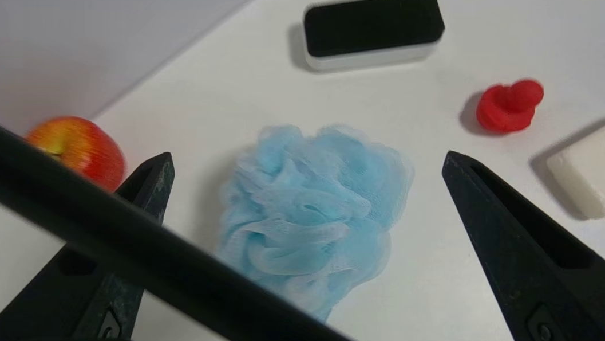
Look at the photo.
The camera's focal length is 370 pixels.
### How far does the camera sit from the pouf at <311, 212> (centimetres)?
It's 24.3 centimetres away.

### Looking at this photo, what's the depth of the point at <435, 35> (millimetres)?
The point at <435, 35> sits about 346 millimetres away.

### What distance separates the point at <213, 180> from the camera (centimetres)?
Approximately 33.9 centimetres.

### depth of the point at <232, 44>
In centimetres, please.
I'd estimate 38.5 centimetres.

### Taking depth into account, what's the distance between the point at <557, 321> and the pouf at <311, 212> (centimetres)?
roughly 17.2 centimetres

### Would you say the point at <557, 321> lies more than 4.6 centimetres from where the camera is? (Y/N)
Y

